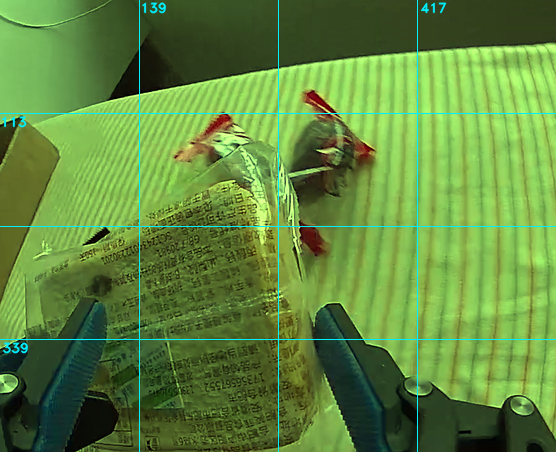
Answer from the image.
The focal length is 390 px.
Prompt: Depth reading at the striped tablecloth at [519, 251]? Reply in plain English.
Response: In this image, the depth of the striped tablecloth at [519, 251] is roughly 16.9 cm.

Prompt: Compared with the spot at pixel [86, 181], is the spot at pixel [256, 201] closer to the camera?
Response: yes

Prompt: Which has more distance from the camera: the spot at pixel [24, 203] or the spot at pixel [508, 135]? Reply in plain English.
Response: Between the spot at pixel [508, 135] and the spot at pixel [24, 203], the one lying at greater depth is the spot at pixel [24, 203].

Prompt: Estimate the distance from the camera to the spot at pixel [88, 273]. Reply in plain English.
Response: From the viewpoint of this photo, the spot at pixel [88, 273] is 12.7 cm away.

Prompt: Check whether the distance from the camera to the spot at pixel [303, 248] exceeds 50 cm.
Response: no

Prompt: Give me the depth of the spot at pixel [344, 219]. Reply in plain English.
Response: The spot at pixel [344, 219] has a depth from the camera of 21.8 cm.

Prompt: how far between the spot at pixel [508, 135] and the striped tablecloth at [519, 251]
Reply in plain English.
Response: Measured point to point, the spot at pixel [508, 135] and the striped tablecloth at [519, 251] are 7.3 cm apart.

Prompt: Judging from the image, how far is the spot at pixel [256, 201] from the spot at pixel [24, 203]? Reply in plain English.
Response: The distance from the spot at pixel [256, 201] to the spot at pixel [24, 203] is 32.7 cm.

